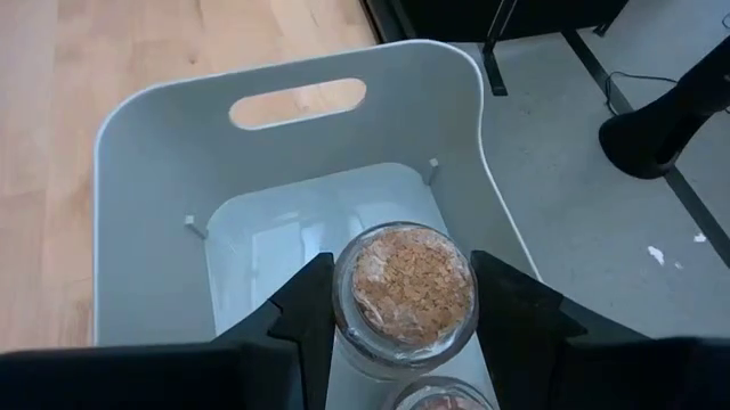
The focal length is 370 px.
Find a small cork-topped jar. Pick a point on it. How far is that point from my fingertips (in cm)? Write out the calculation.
Where the fingertips would meet: at (404, 269), depth ~ 10.9 cm
Small cork-topped jar: at (404, 289), depth ~ 8.8 cm
Ahead = object depth - fingertip depth = 8.8 - 10.9 = -2.1 cm
Right of the fingertips ~ -0.2 cm
Down from the fingertips ~ 0.1 cm
Total distance = sqrt(ahead**2 + right**2 + down**2) = sqrt((-2.1)**2 + (-0.2)**2 + 0.1**2) = 2.1 cm
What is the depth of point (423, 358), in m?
0.08
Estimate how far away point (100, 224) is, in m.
0.11
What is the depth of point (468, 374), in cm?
16.7
